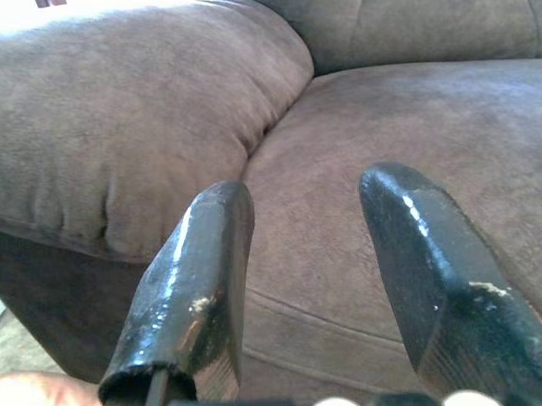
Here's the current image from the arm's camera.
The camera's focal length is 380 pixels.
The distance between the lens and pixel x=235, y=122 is 30.9 centimeters.
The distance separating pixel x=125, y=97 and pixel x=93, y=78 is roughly 2.3 centimeters.
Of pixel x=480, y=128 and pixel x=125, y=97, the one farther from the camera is pixel x=480, y=128.
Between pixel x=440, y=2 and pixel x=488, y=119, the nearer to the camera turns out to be pixel x=488, y=119.
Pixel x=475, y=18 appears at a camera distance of 53.7 centimeters.
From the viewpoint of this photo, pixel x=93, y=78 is 23.2 centimeters away.
